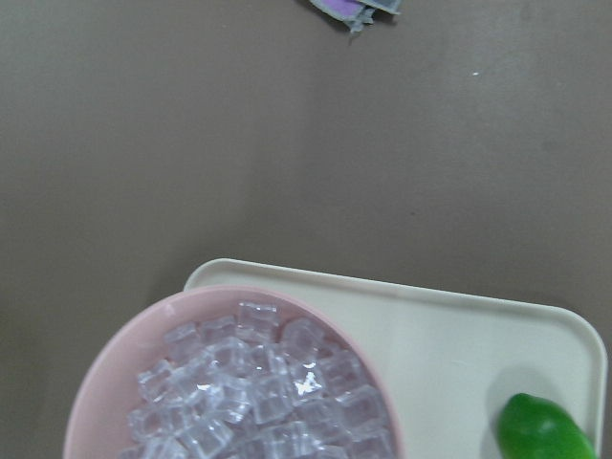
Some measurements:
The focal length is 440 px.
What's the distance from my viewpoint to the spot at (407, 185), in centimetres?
The camera is 34.9cm from the spot at (407, 185).

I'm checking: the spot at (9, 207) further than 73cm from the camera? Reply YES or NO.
NO.

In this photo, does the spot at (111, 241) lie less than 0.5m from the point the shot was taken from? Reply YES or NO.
YES.

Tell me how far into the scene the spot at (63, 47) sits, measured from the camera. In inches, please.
Looks like 17.3in.

